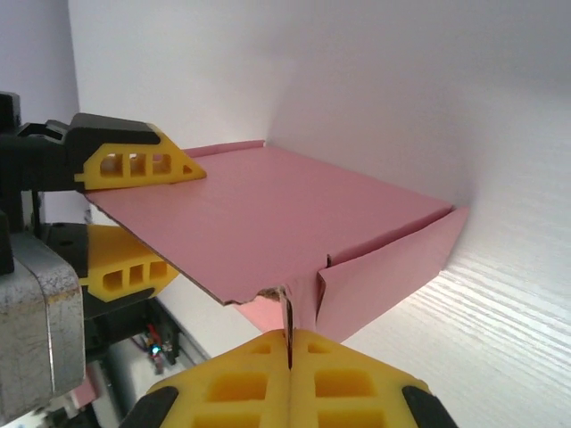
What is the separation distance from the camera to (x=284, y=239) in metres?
0.117

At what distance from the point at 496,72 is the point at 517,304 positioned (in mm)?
103

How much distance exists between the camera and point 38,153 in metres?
0.132

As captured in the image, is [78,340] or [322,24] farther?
[322,24]

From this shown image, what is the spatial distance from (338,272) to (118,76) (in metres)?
0.459

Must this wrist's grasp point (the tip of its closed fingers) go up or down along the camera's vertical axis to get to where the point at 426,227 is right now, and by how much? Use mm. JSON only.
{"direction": "up", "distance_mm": 30}

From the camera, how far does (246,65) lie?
0.260m

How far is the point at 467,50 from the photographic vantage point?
0.151 meters

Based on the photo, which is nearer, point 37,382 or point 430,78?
point 37,382

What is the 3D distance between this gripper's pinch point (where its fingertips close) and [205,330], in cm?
33.9

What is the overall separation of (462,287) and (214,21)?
0.862ft

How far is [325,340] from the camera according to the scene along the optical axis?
0.274 feet

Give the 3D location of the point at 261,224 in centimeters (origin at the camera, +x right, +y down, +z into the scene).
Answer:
(-0.9, 0.4, 12.7)

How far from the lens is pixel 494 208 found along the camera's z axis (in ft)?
0.512

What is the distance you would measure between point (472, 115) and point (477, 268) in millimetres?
72

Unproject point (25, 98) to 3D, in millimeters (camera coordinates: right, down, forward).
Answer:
(-434, -191, 572)

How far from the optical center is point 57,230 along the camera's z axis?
179 mm

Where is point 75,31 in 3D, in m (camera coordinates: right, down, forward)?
(-0.333, -0.286, 0.542)

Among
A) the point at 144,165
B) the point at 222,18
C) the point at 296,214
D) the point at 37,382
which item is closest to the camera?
the point at 37,382

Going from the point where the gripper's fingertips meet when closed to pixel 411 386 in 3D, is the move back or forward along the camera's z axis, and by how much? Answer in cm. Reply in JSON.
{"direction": "back", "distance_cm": 3.0}

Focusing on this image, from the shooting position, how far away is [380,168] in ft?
0.638

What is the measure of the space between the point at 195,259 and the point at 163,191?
6.6 cm

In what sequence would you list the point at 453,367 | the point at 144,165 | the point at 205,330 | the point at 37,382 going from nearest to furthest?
the point at 37,382, the point at 144,165, the point at 453,367, the point at 205,330

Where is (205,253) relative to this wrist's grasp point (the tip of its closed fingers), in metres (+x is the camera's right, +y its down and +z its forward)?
(-0.026, -0.024, 0.012)

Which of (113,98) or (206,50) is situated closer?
(206,50)

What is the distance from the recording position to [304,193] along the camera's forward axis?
161 mm

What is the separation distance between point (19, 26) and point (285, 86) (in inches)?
22.00
